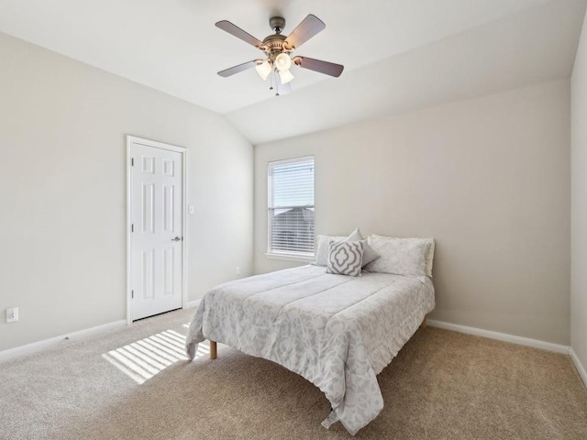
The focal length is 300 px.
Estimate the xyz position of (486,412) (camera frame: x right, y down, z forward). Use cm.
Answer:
(117, 117, 181)

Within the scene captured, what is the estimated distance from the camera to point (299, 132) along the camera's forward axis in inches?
170

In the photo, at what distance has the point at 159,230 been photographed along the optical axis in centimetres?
364

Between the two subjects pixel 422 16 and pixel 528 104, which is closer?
pixel 422 16

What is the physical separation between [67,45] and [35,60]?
309 mm

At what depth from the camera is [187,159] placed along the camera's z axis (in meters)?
3.93

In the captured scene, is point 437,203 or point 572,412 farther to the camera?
point 437,203

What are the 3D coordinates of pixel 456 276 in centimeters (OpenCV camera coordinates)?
(172, 60, 316)

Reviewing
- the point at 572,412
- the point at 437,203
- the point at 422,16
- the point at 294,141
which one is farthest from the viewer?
the point at 294,141

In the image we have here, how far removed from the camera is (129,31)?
2480mm

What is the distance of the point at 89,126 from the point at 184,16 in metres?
1.57

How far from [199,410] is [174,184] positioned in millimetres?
2721

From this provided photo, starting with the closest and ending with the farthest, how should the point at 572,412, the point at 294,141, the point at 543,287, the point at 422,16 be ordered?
the point at 572,412
the point at 422,16
the point at 543,287
the point at 294,141

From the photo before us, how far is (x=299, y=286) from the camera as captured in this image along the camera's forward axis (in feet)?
8.27

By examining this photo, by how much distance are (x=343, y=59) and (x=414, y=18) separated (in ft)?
2.43

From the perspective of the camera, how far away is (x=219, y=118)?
14.4 ft

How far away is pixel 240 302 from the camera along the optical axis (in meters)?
2.22

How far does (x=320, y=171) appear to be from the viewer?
4176 mm

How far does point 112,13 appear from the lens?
2.26 metres

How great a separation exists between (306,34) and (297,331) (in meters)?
1.95

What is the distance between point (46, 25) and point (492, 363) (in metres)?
4.54

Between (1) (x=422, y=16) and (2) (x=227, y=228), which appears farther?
(2) (x=227, y=228)

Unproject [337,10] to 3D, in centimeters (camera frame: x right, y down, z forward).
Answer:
(32, -155, 221)
